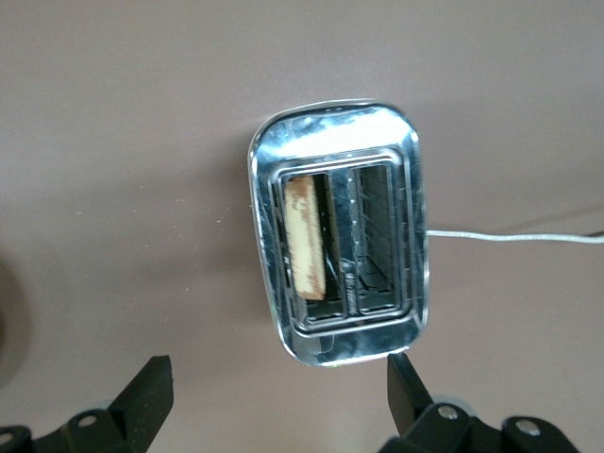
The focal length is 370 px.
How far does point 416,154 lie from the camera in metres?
0.313

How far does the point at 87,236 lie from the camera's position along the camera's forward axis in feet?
1.582

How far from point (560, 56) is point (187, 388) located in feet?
2.296

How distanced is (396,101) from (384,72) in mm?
40

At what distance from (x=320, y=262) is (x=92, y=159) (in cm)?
33.2

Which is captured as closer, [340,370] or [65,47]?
[65,47]

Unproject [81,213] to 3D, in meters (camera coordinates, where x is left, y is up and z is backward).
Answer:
(0.292, 0.019, -0.474)

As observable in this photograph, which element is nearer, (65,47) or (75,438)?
(75,438)

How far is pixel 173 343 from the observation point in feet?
1.744

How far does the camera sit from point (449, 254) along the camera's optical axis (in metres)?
0.533

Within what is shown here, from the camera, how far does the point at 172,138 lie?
0.460m

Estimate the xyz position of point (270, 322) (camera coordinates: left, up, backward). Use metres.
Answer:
(0.050, -0.139, -0.537)

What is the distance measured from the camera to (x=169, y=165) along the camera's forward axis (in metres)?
0.468

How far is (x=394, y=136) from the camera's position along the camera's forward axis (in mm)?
304

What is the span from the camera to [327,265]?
34.1 centimetres

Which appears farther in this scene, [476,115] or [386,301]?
[476,115]

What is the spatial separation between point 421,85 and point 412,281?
270 millimetres
